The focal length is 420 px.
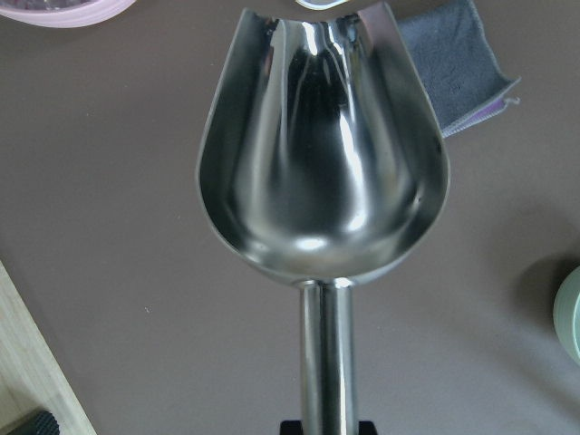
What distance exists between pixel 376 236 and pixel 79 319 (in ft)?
1.125

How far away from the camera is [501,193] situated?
0.454 metres

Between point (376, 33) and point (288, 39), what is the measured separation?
0.104ft

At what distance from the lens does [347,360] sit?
10.6 cm

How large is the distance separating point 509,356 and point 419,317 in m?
0.116

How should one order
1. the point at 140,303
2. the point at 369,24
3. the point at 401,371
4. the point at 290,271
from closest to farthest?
the point at 290,271 < the point at 369,24 < the point at 140,303 < the point at 401,371

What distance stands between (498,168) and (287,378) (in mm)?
315

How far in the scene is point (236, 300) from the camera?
41.0 centimetres

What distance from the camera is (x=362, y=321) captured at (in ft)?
1.410

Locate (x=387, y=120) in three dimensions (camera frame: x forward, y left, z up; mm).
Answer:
(147, -34, 33)

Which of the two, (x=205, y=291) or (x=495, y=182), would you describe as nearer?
(x=205, y=291)

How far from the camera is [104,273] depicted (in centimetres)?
39.0

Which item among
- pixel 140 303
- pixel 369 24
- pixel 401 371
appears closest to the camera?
pixel 369 24

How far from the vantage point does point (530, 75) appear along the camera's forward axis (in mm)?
459

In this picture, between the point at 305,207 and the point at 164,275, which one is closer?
the point at 305,207

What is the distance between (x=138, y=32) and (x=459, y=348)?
0.455 metres

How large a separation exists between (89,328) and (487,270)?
406mm

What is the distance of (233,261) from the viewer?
1.342 feet

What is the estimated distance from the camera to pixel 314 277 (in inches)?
4.50

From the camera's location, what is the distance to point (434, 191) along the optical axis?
5.87 inches

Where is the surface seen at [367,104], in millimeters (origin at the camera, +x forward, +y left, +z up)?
(144, -26, 38)

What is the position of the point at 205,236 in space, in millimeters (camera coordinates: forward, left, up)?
(404, 83, -20)

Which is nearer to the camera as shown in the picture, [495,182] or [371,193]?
[371,193]
